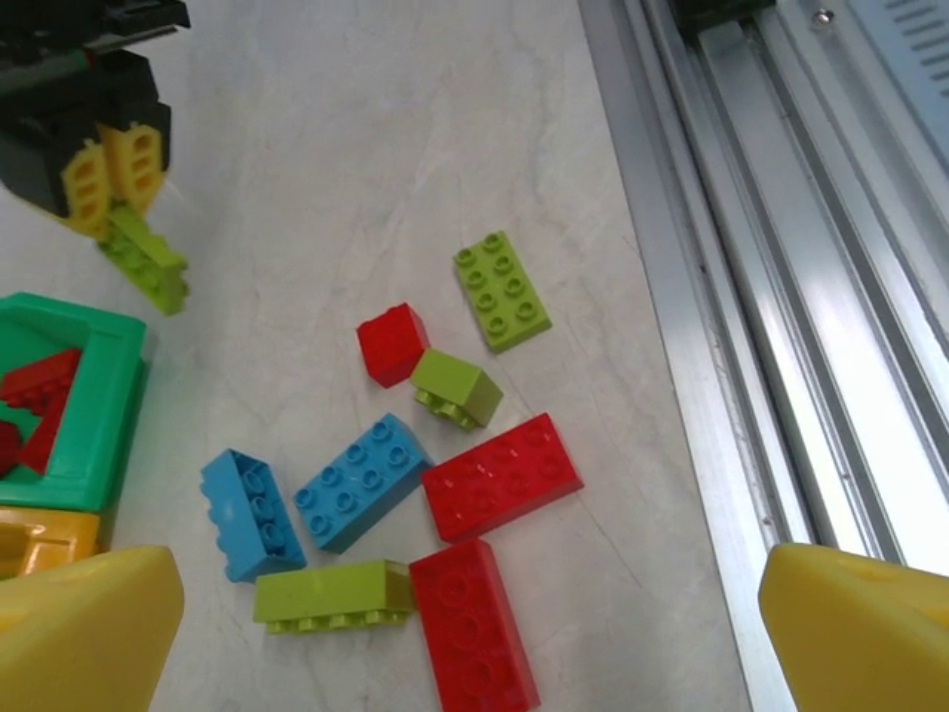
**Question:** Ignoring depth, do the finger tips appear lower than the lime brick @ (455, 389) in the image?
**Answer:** Yes.

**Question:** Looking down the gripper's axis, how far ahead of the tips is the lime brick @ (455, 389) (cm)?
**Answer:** Around 15.8 cm forward.

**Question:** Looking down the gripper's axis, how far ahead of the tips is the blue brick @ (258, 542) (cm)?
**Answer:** Around 13.2 cm forward.

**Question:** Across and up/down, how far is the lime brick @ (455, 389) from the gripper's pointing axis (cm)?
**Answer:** Move 0.5 cm left and 5.3 cm down.

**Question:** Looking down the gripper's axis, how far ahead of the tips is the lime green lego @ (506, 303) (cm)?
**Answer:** Around 20.8 cm forward.

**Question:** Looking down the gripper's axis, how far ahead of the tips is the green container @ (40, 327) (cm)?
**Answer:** Around 25.9 cm forward.

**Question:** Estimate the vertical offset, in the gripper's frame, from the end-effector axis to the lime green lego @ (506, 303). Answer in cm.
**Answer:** You'd move 3.2 cm down.

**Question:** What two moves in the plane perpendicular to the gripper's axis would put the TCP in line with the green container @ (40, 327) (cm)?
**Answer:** It's 26.1 cm left and 6.6 cm down.

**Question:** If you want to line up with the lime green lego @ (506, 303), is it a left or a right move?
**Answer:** Looks like right.

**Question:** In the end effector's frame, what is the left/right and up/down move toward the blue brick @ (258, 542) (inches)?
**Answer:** Shift 3.7 in left and 4.6 in down.

